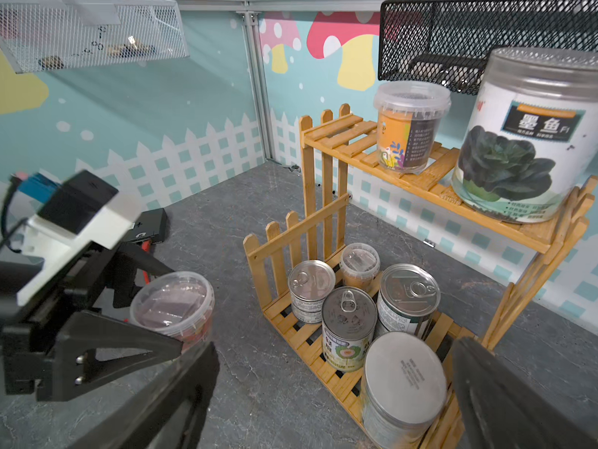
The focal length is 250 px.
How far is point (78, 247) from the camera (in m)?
0.182
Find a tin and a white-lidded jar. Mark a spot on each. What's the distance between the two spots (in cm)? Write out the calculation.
Tin: at (348, 330), depth ≈ 32.4 cm
White-lidded jar: at (404, 383), depth ≈ 26.1 cm
Gap in the image plane ≈ 6.0 cm
Depth gap = 32.4 − 26.1 = 6.3 cm
Distance = √(gap in the image plane² + depth gap²) = √(6.0² + 6.3²) = 8.7 cm
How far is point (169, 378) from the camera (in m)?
0.073
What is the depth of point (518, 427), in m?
0.065
